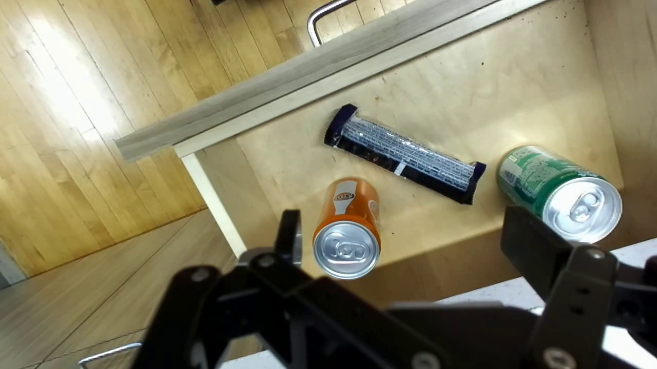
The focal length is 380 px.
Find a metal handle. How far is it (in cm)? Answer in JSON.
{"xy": [115, 351], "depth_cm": 48.3}
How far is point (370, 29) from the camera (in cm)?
24.3
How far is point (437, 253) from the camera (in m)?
0.409
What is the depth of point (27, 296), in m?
1.073
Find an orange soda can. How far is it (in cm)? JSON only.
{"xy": [345, 240], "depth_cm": 29.8}
